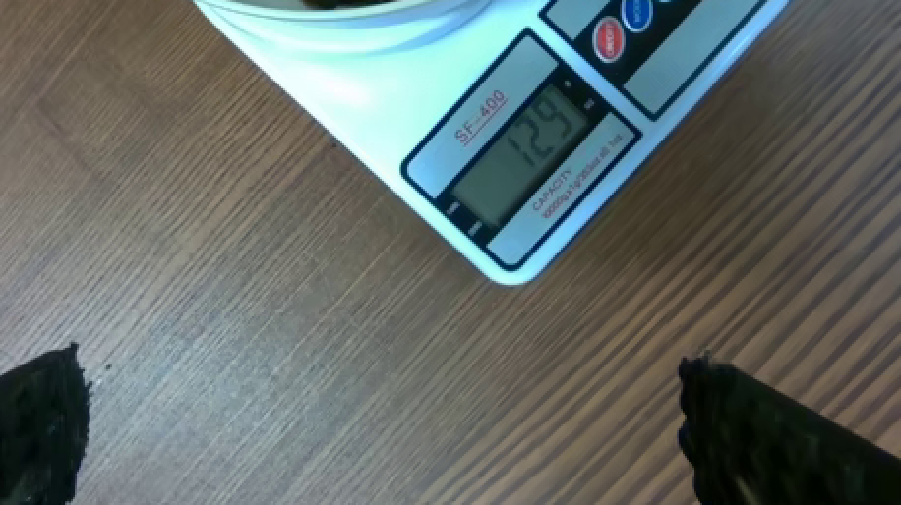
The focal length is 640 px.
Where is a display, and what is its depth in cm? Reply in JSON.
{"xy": [522, 156], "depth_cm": 22.3}
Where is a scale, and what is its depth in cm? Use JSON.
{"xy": [504, 120], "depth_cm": 22.3}
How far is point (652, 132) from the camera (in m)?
0.22
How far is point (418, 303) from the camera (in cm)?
24.4
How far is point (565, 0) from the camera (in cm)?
22.2
